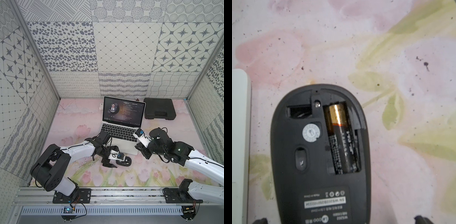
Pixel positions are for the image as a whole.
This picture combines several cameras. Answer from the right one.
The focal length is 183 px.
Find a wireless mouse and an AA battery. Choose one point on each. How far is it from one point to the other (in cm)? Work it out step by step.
Wireless mouse: pixel (321, 170), depth ≈ 10.5 cm
AA battery: pixel (342, 136), depth ≈ 11.0 cm
Gap across the image ≈ 2.2 cm
Depth gap = 11.0 - 10.5 = 0.5 cm
Straight-line distance = √(gap across the image² + depth gap²) = √(2.2² + 0.5²) = 2.3 cm
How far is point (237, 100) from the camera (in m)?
0.14
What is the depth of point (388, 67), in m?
0.15
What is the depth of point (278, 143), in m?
0.11
